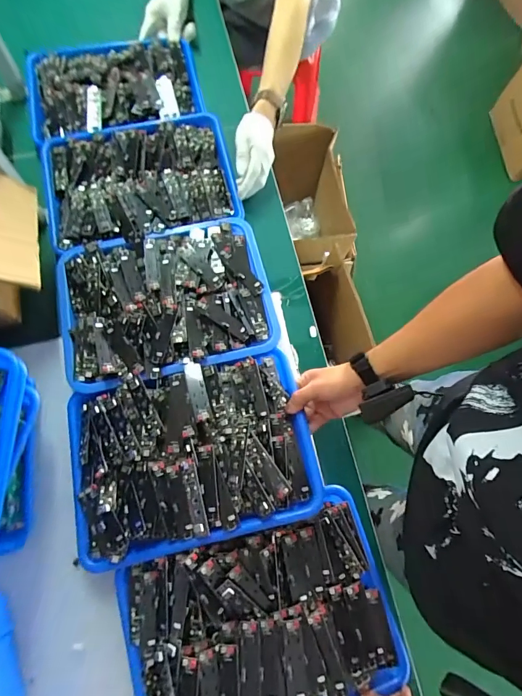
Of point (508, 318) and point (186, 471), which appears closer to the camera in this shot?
point (508, 318)

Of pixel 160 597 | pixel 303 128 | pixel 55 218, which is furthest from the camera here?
pixel 303 128

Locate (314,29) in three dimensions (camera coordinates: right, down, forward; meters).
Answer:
(0.168, -0.991, 1.199)

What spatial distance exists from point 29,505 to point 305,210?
1.181 m

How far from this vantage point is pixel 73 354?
0.575 metres

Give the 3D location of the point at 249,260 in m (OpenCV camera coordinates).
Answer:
(-0.019, -0.144, 0.632)

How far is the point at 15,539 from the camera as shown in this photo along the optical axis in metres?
0.512

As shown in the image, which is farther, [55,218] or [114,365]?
[55,218]

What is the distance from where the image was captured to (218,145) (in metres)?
0.709

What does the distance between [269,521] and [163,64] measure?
850mm

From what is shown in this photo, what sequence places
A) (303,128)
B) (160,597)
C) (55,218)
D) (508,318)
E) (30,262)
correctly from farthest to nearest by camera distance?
(303,128)
(55,218)
(30,262)
(160,597)
(508,318)

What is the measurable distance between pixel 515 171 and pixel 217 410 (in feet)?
6.245

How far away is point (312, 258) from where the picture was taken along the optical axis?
1.086m

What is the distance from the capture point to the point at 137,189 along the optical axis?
2.161 feet

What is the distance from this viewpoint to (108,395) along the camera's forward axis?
55.5 cm

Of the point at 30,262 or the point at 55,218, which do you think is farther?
the point at 55,218

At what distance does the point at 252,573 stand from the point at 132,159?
68.0cm

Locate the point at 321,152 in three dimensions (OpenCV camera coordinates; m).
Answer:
(0.188, -0.611, 1.201)

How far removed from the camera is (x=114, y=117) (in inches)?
27.96

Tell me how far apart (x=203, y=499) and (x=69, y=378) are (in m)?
0.267

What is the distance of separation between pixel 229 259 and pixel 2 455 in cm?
40.9

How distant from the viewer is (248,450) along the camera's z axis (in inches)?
20.35

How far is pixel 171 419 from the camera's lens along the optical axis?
540 mm
